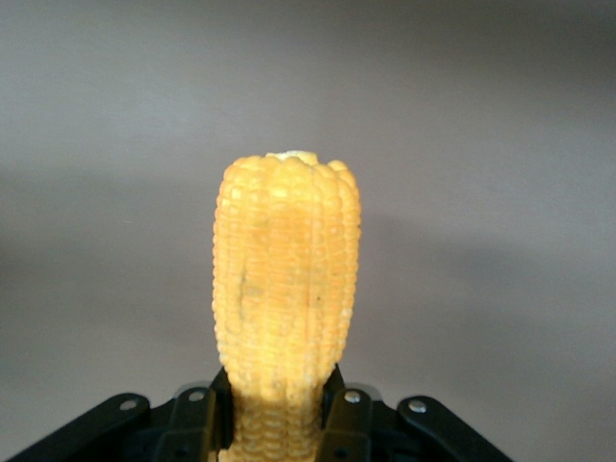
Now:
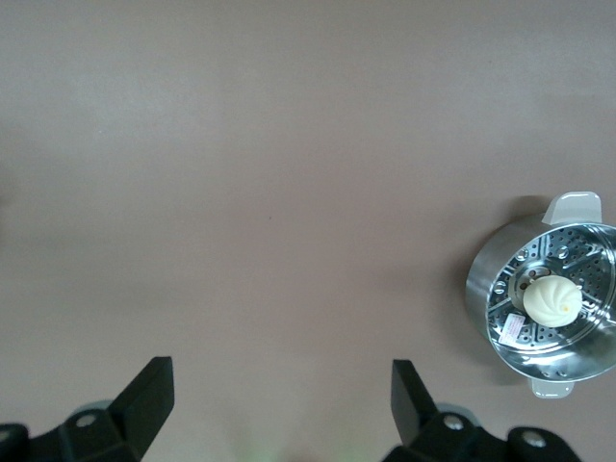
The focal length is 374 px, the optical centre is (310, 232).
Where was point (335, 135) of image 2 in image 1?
[447, 299]
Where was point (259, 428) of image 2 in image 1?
out of view
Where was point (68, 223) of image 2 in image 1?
[48, 324]
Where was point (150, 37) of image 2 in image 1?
[227, 113]
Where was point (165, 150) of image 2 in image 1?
[206, 263]
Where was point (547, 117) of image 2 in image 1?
out of view
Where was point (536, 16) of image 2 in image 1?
out of view
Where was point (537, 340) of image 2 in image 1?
out of view
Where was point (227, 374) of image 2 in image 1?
out of view
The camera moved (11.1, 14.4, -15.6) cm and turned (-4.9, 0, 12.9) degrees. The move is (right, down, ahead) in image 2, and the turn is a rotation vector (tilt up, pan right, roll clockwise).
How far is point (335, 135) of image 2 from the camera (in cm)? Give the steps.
In image 1: (447, 299)
Lens distortion: small
Without the rotation = (447, 299) rotated by (4.9, 0, -12.9) degrees = (454, 235)
Parallax in x = 454 − 335 = 119 px
Pixels from centre = 454 − 310 = 144 px
Depth = (focal length × move right − pixels from centre × move ahead) / parallax = (374 × 11.1 − 144 × (-15.6)) / 119 = (4151.4 − (-2246.4)) / 119 = 6397.8 / 119 = 53.8 cm
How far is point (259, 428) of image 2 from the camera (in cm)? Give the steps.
In image 1: out of view, so can't triangulate
Depth ≈ 66.7 cm
